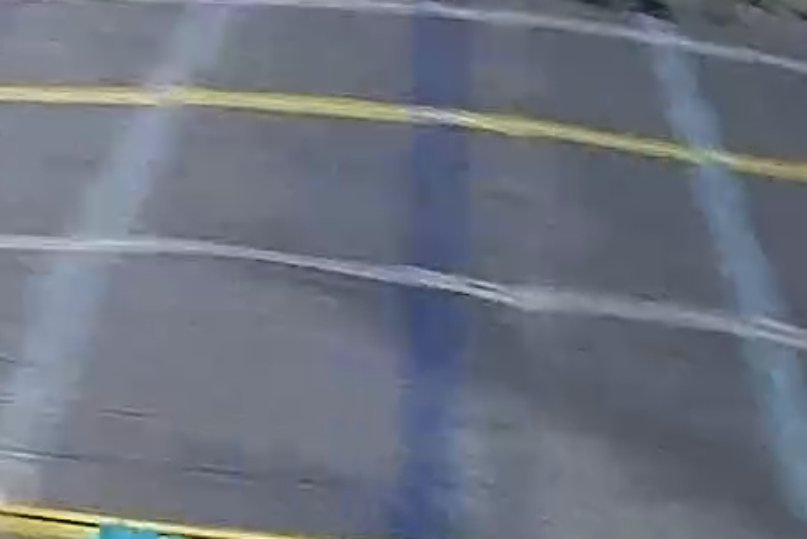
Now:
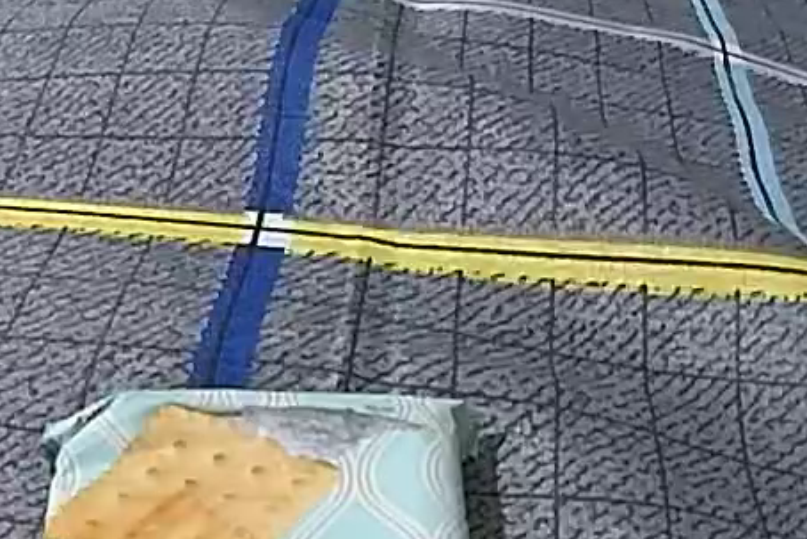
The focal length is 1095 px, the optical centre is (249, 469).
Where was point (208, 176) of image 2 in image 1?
[372, 506]
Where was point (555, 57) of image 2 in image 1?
[629, 358]
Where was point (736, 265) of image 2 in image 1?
out of view
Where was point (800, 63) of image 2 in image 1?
out of view
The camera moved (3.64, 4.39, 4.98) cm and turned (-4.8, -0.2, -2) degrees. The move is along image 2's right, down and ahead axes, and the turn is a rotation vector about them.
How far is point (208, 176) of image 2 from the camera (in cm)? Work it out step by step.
In image 1: (372, 506)
Lens distortion: small
Without the rotation = (372, 506) rotated by (4.8, 0.2, 2) degrees = (376, 419)
Parallax in y = 419 - 176 = 243 px
Pixels from centre = 419 - 469 = -50 px
Depth = (focal length × move down - pixels from centre × move ahead) / parallax = (1095 × 4.39 - (-50) × 4.98) / 243 = (4807.05 - (-249)) / 243 = 5056.05 / 243 = 20.8 cm
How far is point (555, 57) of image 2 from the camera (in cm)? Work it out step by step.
In image 1: (629, 358)
Lens distortion: too large to triangulate
Estimated depth ≈ 23.6 cm
